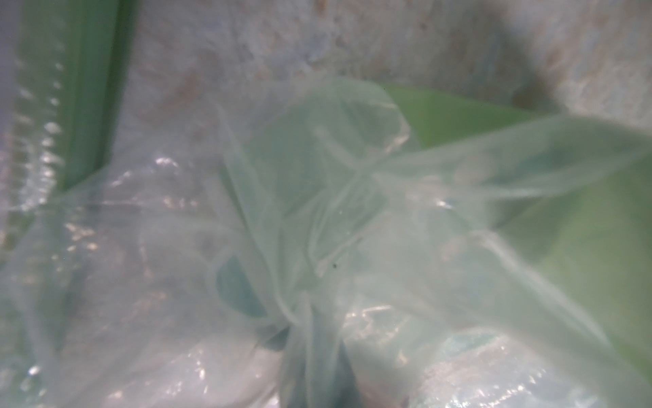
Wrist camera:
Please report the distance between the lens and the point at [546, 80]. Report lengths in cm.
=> Around 7 centimeters.
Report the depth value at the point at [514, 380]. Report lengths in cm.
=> It's 12 centimeters away.
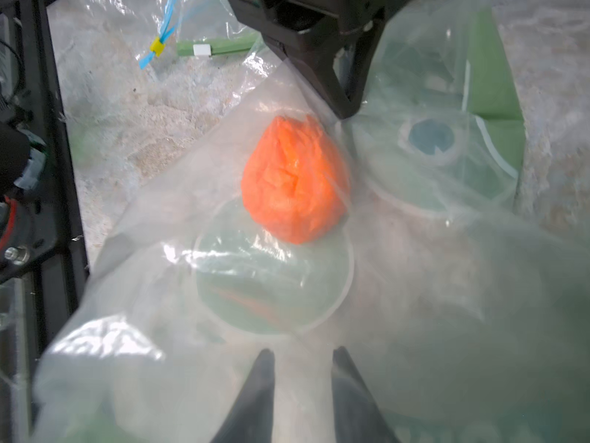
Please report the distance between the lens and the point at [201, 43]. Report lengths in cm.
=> Around 21 centimeters.
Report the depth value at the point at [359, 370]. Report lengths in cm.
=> It's 14 centimeters away.
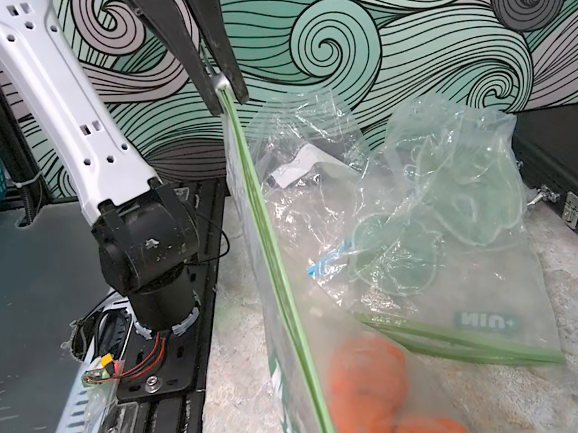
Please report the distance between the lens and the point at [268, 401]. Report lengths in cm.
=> Around 41 centimeters.
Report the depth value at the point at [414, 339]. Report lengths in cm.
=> It's 45 centimeters away.
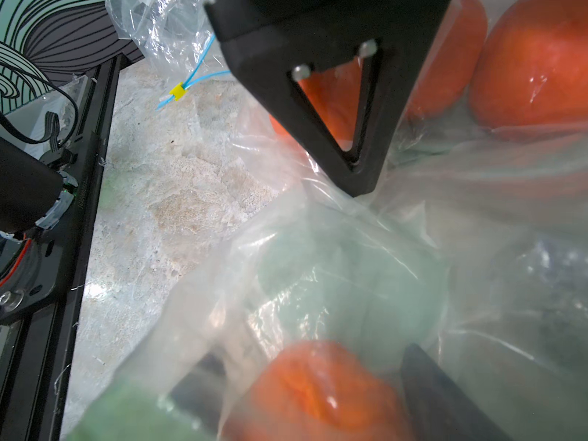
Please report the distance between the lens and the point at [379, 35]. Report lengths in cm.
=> Around 7 centimeters.
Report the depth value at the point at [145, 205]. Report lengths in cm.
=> It's 23 centimeters away.
